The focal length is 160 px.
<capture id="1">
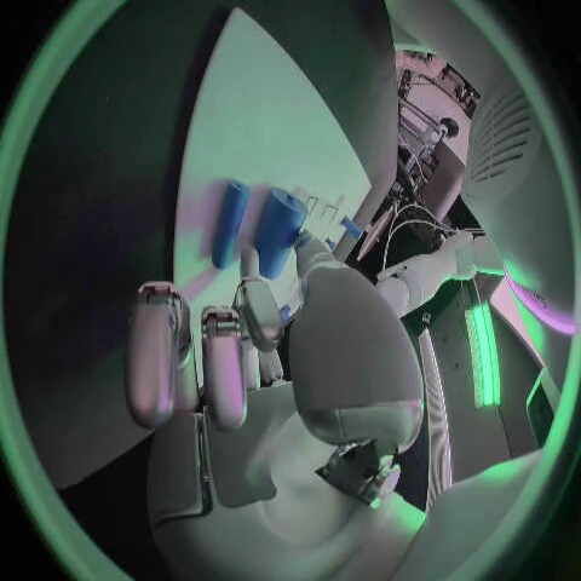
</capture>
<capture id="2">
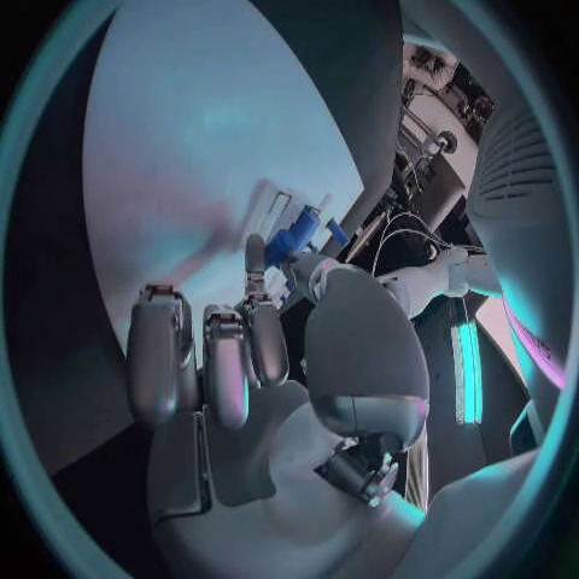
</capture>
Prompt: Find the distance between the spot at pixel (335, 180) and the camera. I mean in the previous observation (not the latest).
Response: Around 19.3 centimetres

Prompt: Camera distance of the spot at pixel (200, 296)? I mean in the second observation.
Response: Around 14.3 centimetres

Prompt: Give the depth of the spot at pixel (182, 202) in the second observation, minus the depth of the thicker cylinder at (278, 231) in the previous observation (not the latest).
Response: -4.8 centimetres

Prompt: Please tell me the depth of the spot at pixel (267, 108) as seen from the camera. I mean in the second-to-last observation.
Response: Around 7.5 centimetres

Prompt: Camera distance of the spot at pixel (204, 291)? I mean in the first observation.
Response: Around 13.5 centimetres

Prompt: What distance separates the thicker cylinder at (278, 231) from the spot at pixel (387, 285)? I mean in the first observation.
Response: Around 36.8 centimetres

